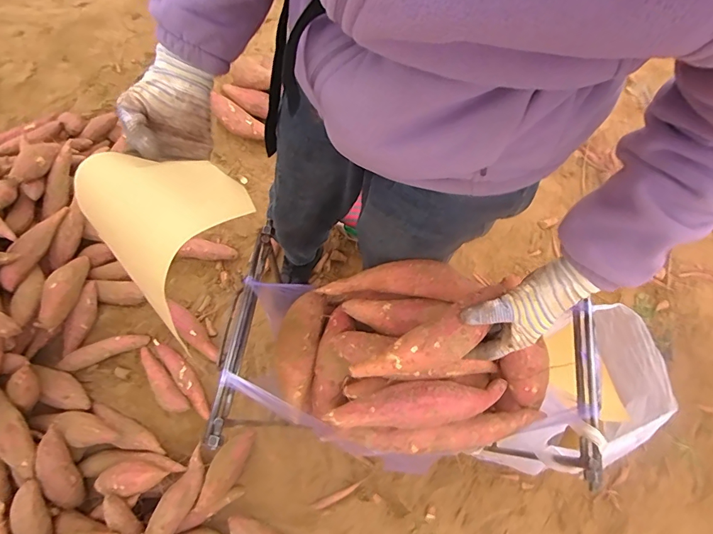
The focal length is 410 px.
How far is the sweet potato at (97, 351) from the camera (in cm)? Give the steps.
Edges: (56, 367), (145, 335)
Real span ≈ 25.6 cm
Span in the image = √((145 - 56)² + (367 - 335)²) = 95 px
Depth = focal length × real span / span in the image = 410 × 25.6 / 95 = 110.5 cm
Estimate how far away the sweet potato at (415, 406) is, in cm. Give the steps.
Edges: (324, 415), (496, 402)
Real span ≈ 21.9 cm
Span in the image = √((496 - 324)² + (415 - 402)²) = 172 px
Depth = focal length × real span / span in the image = 410 × 21.9 / 172 = 52.2 cm
